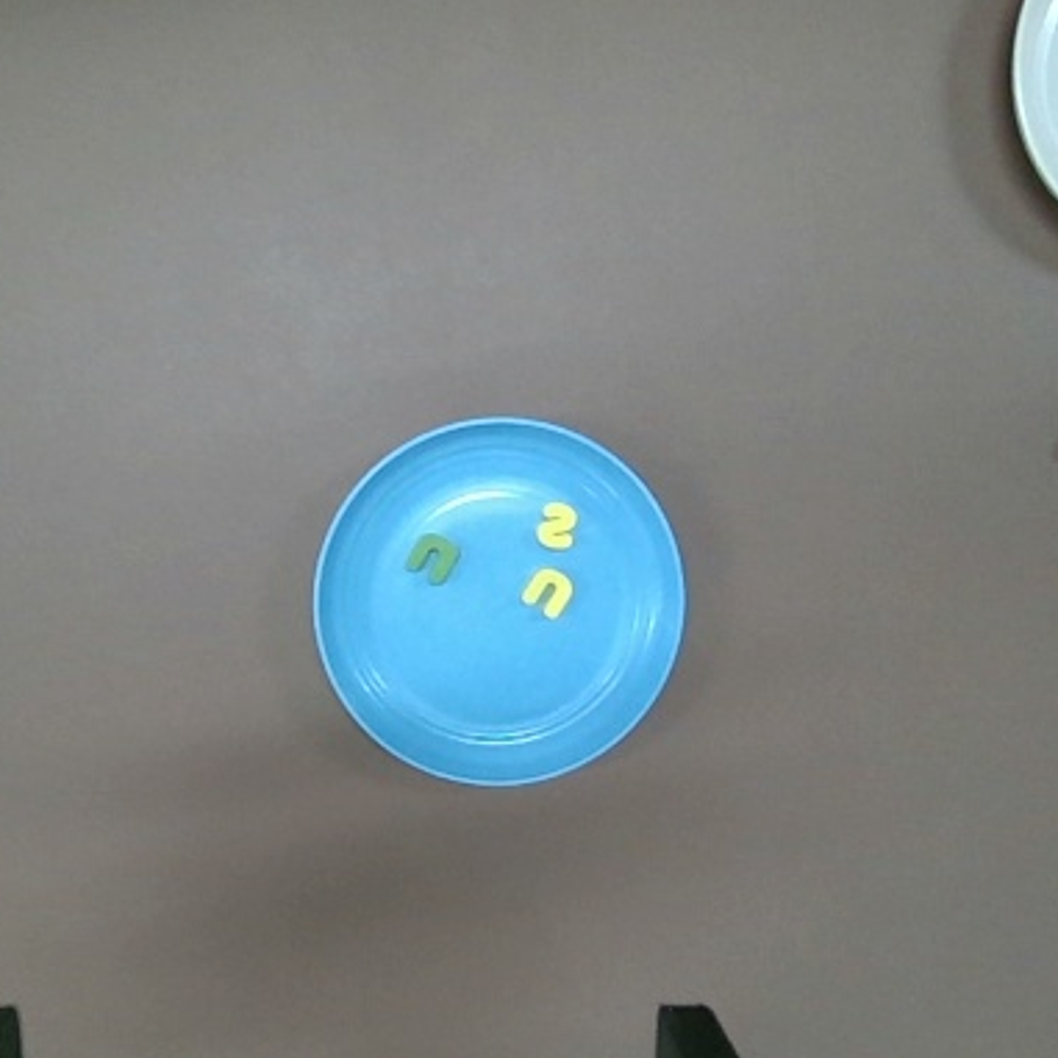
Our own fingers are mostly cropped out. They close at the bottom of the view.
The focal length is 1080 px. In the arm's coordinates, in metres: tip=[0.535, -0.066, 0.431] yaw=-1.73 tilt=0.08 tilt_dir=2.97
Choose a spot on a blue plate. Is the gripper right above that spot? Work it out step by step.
Blue plate: pixel (431, 695)
Spot straight below the gripper: (393, 601)
Error right in the picture ≈ 0.020 m
Error up in the picture ≈ -0.054 m
Picture right, in the arm's axes = (cos(yaw), sin(yaw)) = (cos(-1.73), sin(-1.73)) = (-0.159, -0.987)
Picture up, in the arm's axes = (-sin(yaw), cos(yaw)) = (0.987, -0.159)
Move = error right * picture right + error up * picture up = 0.020 * (-0.159, -0.987) + (-0.054) * (0.987, -0.159) = (-0.056, -0.011) m
Target = tip + move = (0.535, -0.066) + (-0.056, -0.011) = (0.479, -0.077) m
Distance to move = sqrt((-0.056)^2 + (-0.011)^2) = 0.057 m
Lined up (within 0.02 m)? 0.057 >= 0.02, so no
